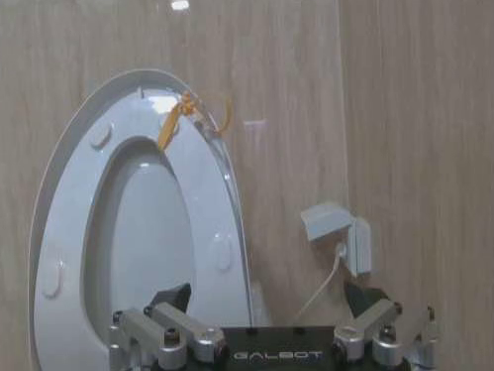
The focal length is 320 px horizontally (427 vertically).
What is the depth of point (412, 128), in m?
0.536
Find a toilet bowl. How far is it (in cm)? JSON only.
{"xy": [136, 219], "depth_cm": 60.6}
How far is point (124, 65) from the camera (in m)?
0.849
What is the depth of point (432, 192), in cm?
48.9
